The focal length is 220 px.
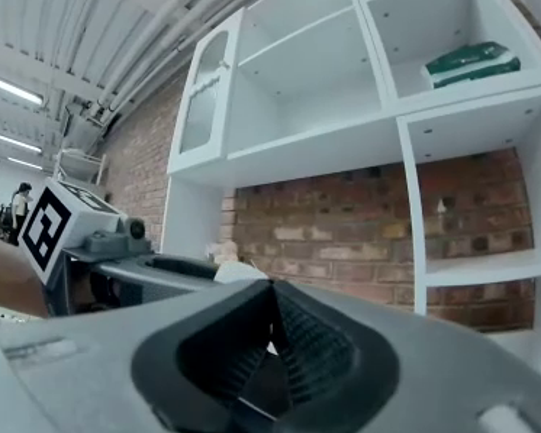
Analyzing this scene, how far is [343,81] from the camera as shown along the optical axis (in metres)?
0.617

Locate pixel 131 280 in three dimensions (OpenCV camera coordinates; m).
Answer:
(-0.092, 0.046, 0.135)

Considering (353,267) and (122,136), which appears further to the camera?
(122,136)

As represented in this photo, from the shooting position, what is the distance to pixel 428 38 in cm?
39.3

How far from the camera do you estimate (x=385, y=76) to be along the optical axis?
31.4cm

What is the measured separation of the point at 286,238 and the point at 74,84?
144.28 inches

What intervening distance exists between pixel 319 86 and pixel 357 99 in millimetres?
156

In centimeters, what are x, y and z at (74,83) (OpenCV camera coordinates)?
(-284.8, -172.8, 210.6)

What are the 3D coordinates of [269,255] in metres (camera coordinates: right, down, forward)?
(-0.005, 0.147, 0.830)

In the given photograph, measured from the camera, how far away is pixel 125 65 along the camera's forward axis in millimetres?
1549

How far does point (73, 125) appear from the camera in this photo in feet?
9.217

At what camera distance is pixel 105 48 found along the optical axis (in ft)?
5.526

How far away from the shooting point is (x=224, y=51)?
2.119 ft

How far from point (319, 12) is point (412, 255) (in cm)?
90.4

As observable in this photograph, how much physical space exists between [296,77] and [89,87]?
347.9 cm

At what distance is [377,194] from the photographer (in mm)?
608

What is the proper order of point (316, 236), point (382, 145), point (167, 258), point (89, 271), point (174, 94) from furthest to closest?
point (174, 94)
point (316, 236)
point (382, 145)
point (167, 258)
point (89, 271)

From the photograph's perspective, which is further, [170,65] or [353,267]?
[170,65]

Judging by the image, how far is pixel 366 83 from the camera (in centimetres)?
57.0

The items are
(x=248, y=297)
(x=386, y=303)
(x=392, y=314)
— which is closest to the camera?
(x=392, y=314)

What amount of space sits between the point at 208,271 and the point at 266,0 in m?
0.922

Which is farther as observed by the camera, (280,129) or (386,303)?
(280,129)

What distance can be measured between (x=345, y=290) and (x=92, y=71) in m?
3.639
